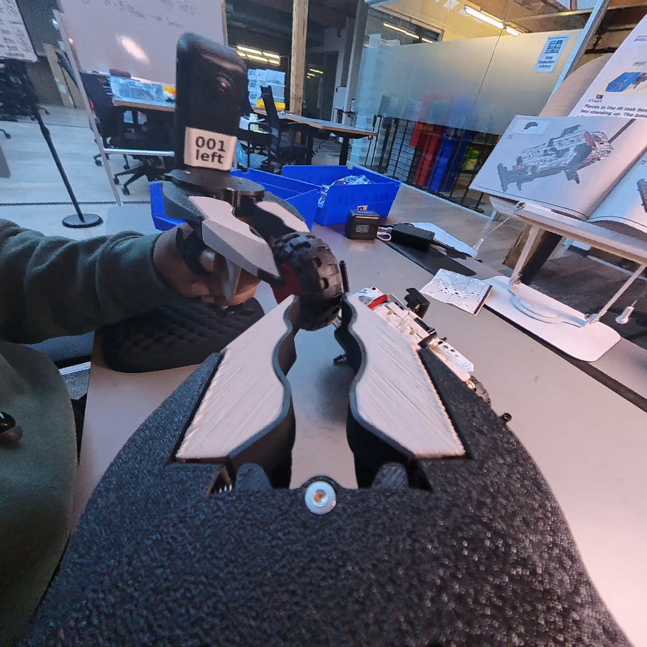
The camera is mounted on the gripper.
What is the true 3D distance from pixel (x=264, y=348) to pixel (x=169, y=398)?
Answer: About 0.032 m.
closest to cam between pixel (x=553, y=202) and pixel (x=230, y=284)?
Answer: Pixel (x=230, y=284).
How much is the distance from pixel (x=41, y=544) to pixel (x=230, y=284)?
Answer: About 0.188 m.
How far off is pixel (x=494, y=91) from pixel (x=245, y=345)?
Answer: About 4.998 m.
